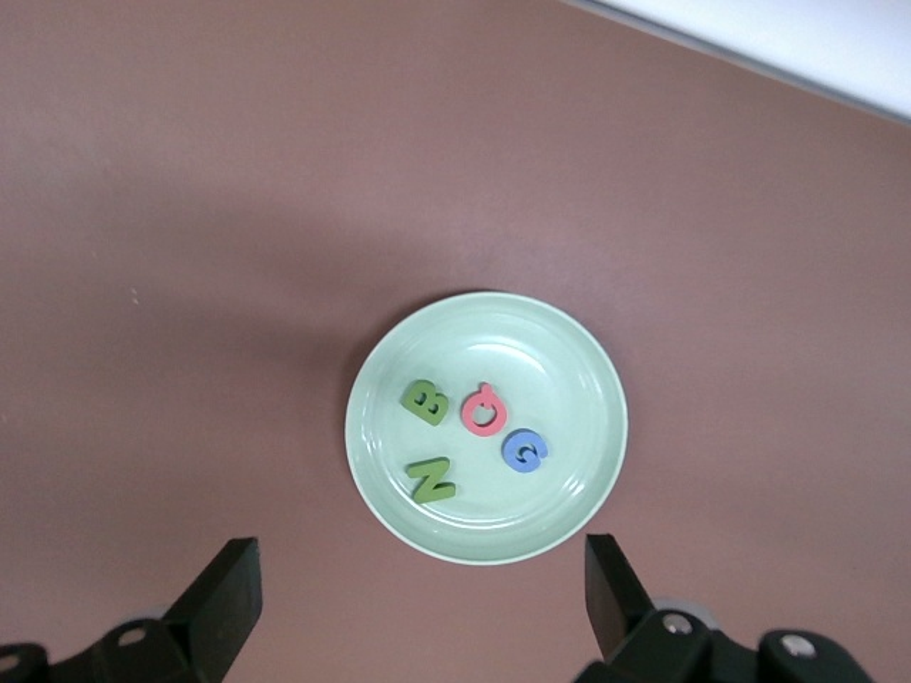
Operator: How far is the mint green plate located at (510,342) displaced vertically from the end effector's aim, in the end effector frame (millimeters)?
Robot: Shift 34 millimetres up to line up.
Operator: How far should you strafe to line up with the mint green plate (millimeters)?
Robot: Just about 50 millimetres right.
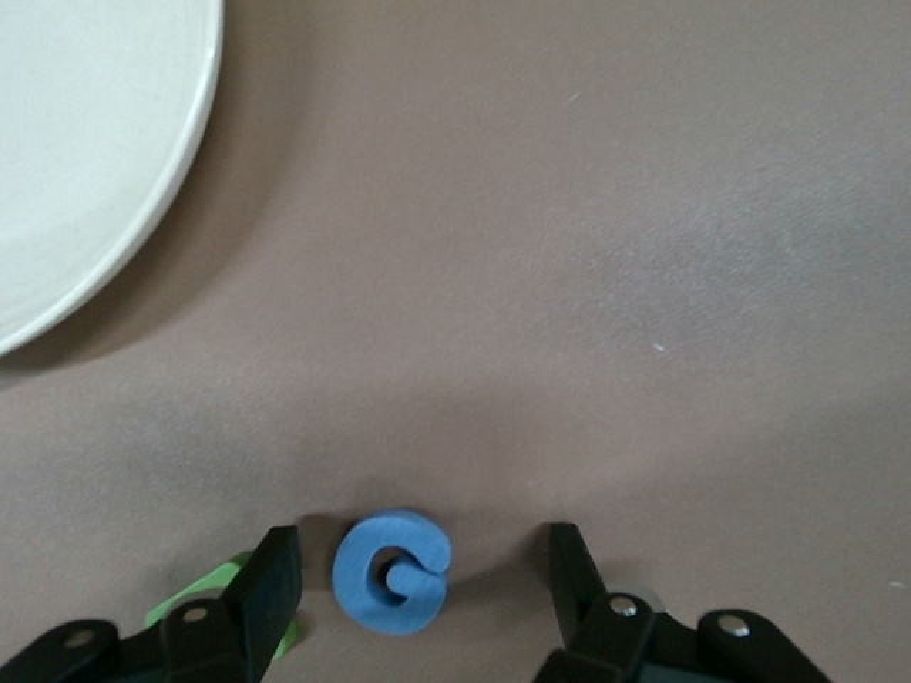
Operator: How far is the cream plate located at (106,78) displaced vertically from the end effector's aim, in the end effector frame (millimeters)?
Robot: Shift 137 millimetres up to line up.
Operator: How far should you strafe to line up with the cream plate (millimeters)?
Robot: Just about 93 millimetres left.
